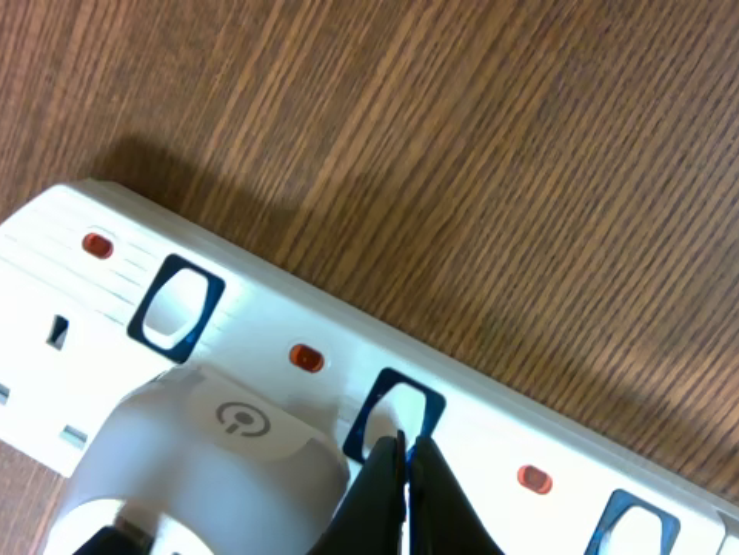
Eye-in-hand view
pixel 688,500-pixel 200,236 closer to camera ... pixel 688,500
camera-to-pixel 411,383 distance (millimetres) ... 109
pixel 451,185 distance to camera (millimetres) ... 117
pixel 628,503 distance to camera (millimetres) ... 101
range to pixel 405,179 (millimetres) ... 120
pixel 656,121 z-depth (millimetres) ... 103
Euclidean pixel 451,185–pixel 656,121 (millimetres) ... 46
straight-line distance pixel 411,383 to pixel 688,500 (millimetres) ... 66
